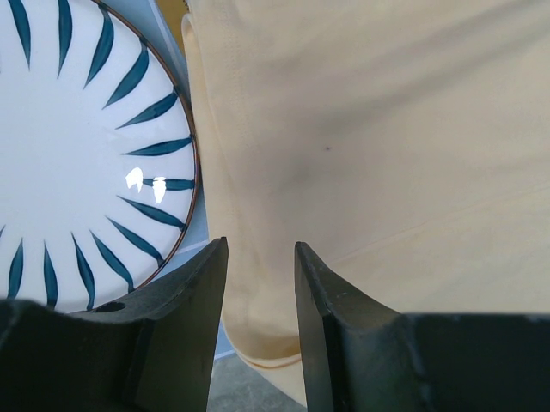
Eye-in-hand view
(1) How far am I from the t-shirt at (387, 129), measured at the fingertips?
[A] 6 centimeters
[B] 22 centimeters
[C] 12 centimeters
Solution: C
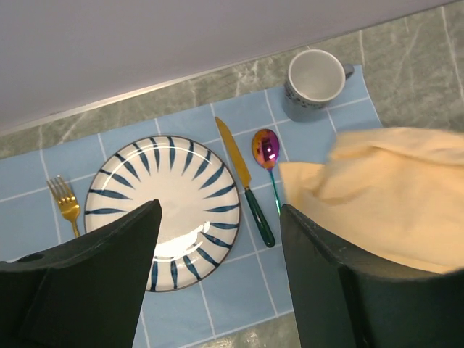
(2) How far am I from the spoon at (267, 150), measured at the fingertips?
[A] 41 centimeters
[B] 15 centimeters
[C] 25 centimeters
[D] 9 centimeters
Solution: C
